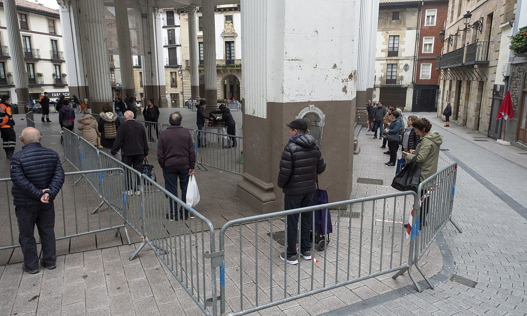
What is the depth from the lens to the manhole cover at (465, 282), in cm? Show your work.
Opposite edges: (451, 277), (475, 285)
Actual size across the line of sight ~ 31.6 cm
Size in pixels = sqrt((475 - 451)**2 + (285 - 277)**2) = 25 px
Focal length ~ 360 px
Distance = focal length * actual size / size in pixels = 360 * 31.6 / 25 = 455.0 cm
